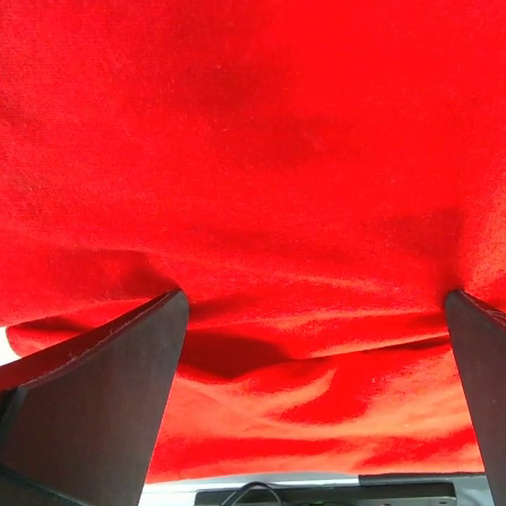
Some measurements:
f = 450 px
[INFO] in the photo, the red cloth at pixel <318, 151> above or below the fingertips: above
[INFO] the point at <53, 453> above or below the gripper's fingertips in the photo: below
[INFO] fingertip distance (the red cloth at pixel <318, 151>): 6 cm
